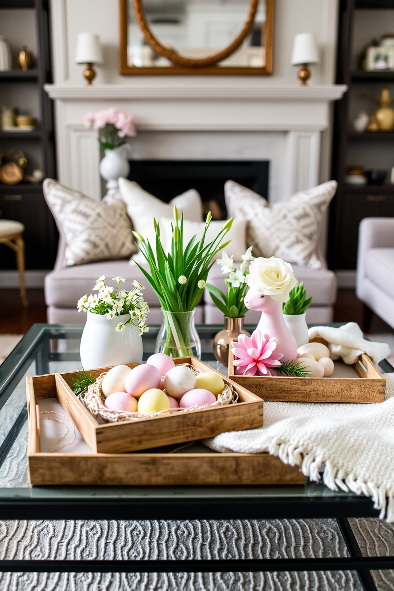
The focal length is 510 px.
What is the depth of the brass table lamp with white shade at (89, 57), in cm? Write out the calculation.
Opposite edges: (93, 33), (88, 84)
Actual size ≈ 34.4 cm
Size in pixels = √((93 − 88)² + (84 − 33)²) = 51 px
Depth = focal length × actual size / size in pixels = 510 × 34.4 / 51 = 344.0 cm
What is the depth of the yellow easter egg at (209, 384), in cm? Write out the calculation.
Opposite edges: (196, 376), (223, 388)
Actual size ≈ 5.8 cm
Size in pixels = √((223 − 196)² + (388 − 376)²) = 30 px
Depth = focal length × actual size / size in pixels = 510 × 5.8 / 30 = 98.6 cm
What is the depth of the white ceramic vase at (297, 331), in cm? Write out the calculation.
Opposite edges: (293, 314), (297, 348)
Actual size ≈ 8.6 cm
Size in pixels = √((297 − 293)² + (348 − 314)²) = 34 px
Depth = focal length × actual size / size in pixels = 510 × 8.6 / 34 = 129.0 cm
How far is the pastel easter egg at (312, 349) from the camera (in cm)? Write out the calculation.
Opposite edges: (301, 345), (329, 356)
Actual size ≈ 7.4 cm
Size in pixels = √((329 − 301)² + (356 − 345)²) = 30 px
Depth = focal length × actual size / size in pixels = 510 × 7.4 / 30 = 125.8 cm
